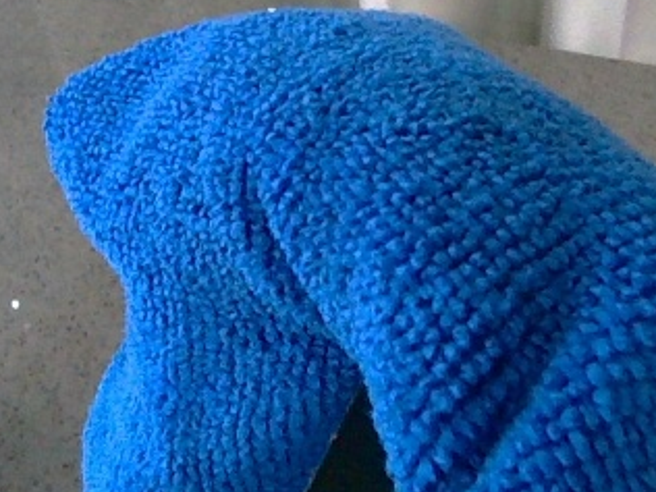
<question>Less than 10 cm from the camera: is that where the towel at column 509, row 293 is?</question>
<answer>Yes.</answer>
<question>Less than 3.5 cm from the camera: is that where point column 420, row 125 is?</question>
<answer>No.</answer>
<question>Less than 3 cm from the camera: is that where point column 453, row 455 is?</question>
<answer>No.</answer>
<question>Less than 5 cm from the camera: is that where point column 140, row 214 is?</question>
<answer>No.</answer>
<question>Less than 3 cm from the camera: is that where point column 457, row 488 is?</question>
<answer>No.</answer>
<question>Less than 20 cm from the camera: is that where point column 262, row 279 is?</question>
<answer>Yes.</answer>
